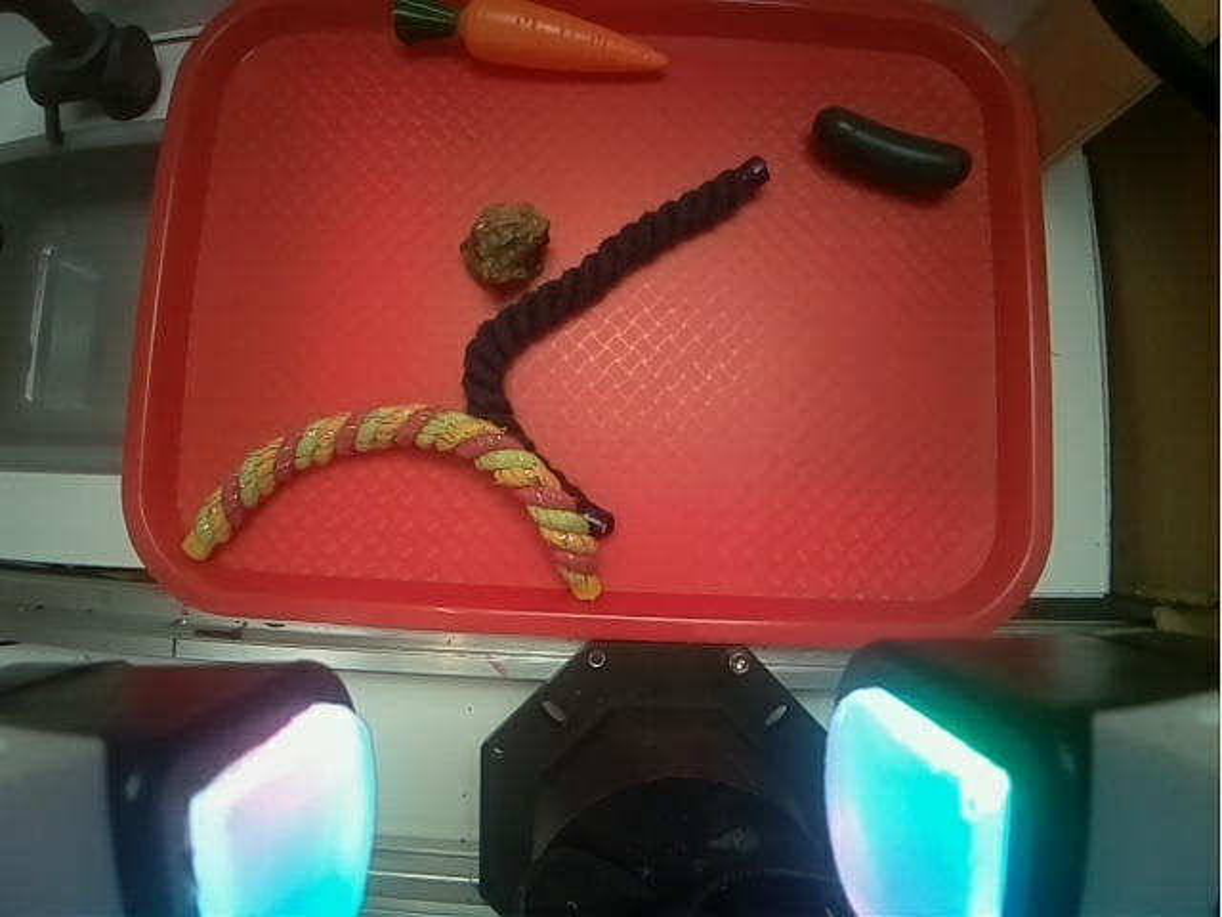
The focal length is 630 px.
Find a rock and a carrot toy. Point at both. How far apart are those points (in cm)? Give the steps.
Rock: pixel (505, 243), depth ≈ 26.2 cm
Carrot toy: pixel (533, 33), depth ≈ 27.8 cm
Offset across the image ≈ 10.6 cm
Depth offset = 27.8 − 26.2 = 1.6 cm
Distance = √(offset across the image² + depth offset²) = √(10.6² + 1.6²) = 10.7 cm
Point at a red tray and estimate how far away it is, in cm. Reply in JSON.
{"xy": [172, 287], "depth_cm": 29.0}
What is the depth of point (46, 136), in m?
0.314
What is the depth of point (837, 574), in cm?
27.4
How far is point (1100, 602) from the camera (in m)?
0.271
